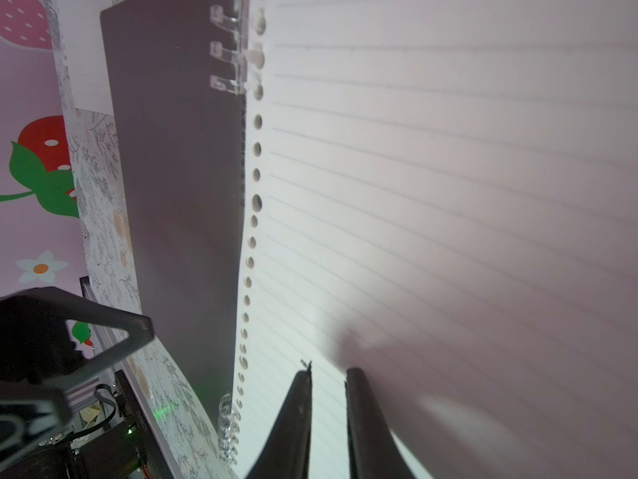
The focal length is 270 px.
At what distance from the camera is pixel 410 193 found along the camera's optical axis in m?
0.07

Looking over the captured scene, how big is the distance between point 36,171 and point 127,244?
327mm

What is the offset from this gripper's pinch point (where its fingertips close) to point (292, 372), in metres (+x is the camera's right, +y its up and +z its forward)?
(-0.017, -0.012, 0.040)

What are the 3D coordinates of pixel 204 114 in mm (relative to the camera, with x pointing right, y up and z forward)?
(-55, 56, 130)

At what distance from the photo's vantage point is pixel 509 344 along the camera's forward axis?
6.9cm

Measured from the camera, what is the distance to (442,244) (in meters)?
0.07

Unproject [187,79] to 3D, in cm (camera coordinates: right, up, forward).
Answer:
(-6.5, 7.4, 13.4)

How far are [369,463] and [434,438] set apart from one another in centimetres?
4.7

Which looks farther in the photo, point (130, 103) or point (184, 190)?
point (130, 103)

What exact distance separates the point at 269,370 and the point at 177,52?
15.9 cm

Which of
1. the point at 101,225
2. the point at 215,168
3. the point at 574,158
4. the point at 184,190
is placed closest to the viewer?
the point at 574,158

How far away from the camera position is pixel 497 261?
0.212 feet

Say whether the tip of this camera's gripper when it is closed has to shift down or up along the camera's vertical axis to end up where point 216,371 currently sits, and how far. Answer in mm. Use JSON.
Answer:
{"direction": "down", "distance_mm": 35}

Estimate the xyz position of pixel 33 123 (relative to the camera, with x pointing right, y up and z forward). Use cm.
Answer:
(-43.6, 16.5, 42.3)

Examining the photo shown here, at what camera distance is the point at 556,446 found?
0.201ft

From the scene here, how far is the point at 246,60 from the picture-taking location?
0.10 metres

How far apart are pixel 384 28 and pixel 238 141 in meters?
0.07

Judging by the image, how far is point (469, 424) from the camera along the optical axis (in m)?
0.08

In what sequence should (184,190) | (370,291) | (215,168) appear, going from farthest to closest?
(184,190) > (215,168) > (370,291)

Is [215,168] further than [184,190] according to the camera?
No

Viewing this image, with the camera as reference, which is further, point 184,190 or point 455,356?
point 184,190

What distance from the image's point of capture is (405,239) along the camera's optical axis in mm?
79

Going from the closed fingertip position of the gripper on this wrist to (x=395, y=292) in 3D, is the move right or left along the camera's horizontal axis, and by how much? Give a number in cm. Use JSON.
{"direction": "right", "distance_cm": 2.1}

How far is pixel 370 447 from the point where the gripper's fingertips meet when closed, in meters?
0.04

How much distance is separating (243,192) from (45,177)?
52.3 centimetres

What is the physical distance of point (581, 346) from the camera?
0.06 metres
